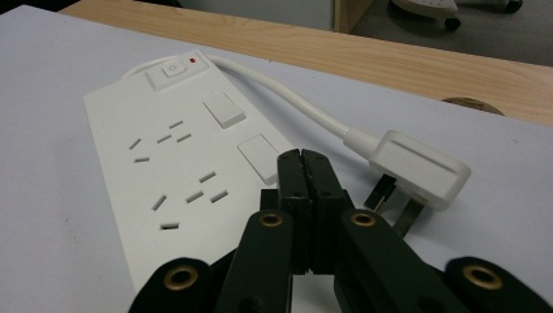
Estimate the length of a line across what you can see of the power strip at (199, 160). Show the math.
Physical size ≈ 8.7 cm
Edge pixels: (107, 186), (284, 137)
Size in the image = sqrt((284 - 107)^2 + (186 - 137)^2) = 184 px
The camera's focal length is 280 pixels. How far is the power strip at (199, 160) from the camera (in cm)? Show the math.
Depth = focal length * physical size / size in the image = 280 * 8.7 / 184 = 13.2 cm
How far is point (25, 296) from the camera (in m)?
0.130
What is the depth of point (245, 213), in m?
0.114
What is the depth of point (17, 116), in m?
0.223
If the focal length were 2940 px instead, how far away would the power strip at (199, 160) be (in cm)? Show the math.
Depth = focal length * physical size / size in the image = 2940 * 8.7 / 184 = 139.0 cm
